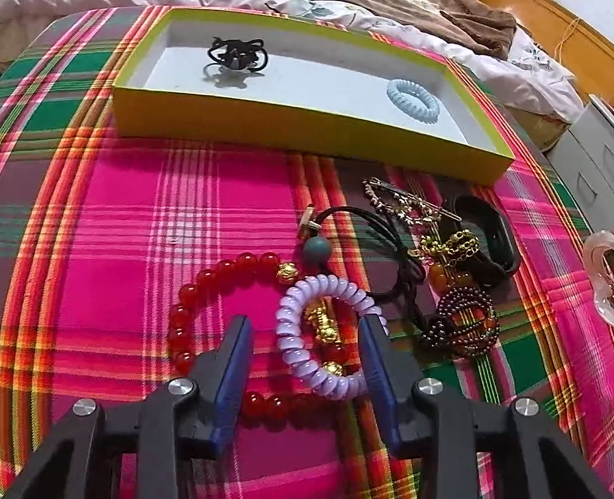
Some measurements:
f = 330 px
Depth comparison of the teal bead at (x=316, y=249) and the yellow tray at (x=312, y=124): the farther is the yellow tray.
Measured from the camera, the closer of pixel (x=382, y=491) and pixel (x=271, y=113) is pixel (x=382, y=491).
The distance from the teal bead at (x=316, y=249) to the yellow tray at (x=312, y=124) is 7.7 centimetres.
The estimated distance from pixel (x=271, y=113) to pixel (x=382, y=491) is 19.0 centimetres.
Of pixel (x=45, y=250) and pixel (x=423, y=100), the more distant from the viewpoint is pixel (x=423, y=100).
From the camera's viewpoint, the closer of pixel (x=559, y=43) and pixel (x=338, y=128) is pixel (x=338, y=128).
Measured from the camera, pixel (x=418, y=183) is 21.5 centimetres away.
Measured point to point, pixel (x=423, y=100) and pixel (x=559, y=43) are 158.1 centimetres apart.
